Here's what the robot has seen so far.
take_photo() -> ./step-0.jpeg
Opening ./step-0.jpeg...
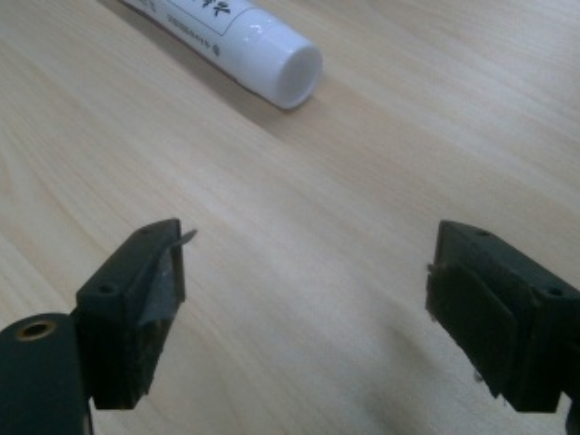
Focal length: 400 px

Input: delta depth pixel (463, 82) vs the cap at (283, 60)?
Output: about 3.2 centimetres
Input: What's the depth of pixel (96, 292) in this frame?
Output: about 6.3 centimetres
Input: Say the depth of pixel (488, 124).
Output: about 16.8 centimetres
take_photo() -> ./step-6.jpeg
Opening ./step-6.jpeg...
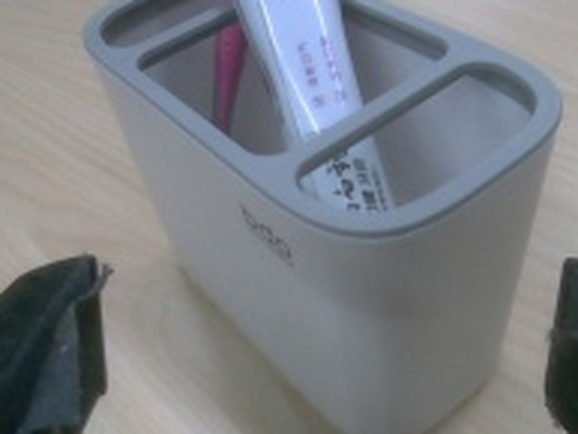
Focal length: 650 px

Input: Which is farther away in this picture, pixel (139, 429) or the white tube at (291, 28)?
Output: pixel (139, 429)
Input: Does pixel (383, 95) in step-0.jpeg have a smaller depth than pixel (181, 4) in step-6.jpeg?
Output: yes
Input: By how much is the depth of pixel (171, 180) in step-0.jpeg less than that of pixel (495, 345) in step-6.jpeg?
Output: 6.2 centimetres
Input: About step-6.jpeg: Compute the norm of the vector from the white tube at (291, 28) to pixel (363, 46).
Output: about 2.8 centimetres
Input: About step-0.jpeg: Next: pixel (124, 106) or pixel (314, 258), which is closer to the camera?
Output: pixel (314, 258)
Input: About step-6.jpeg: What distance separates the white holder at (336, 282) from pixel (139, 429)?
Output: about 12.3 centimetres
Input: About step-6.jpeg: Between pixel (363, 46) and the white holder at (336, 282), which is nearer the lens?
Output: the white holder at (336, 282)
